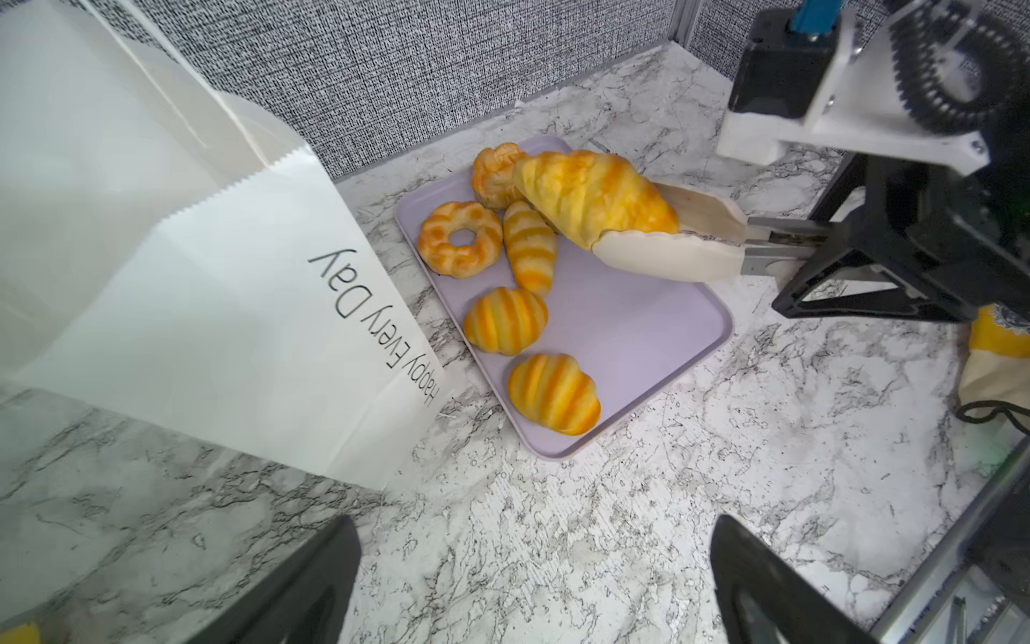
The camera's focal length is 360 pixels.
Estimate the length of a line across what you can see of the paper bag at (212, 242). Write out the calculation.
True span: about 14.4 cm
Opposite edges: (159, 425), (253, 103)
Apparent span = sqrt((253 - 159)^2 + (425 - 103)^2) = 335 px
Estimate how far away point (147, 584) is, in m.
0.30
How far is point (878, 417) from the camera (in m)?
0.36
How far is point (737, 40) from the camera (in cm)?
64.4
